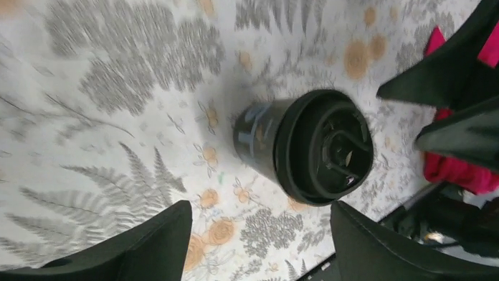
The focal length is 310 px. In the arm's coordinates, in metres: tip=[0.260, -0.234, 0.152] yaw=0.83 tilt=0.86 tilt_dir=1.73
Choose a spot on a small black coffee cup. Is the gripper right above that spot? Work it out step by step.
Small black coffee cup: at (302, 137)
Going straight down, the gripper lands at: (164, 153)
Error right in the picture ≈ 0.058 m
Error up in the picture ≈ 0.022 m
Picture right, in the arm's axes = (cos(yaw), sin(yaw)) = (cos(0.83), sin(0.83)) = (0.675, 0.738)
Picture up, in the arm's axes = (-sin(yaw), cos(yaw)) = (-0.738, 0.675)
Move = error right × picture right + error up × picture up = 0.058 × (0.675, 0.738) + 0.022 × (-0.738, 0.675) = (0.023, 0.058) m
New position = tip + move = (0.260, -0.234) + (0.023, 0.058) = (0.283, -0.176) m
Length of the move = √(0.023² + 0.058²) = 0.062 m
Lined up (within 0.02 m)? 0.062 ≥ 0.02, so no
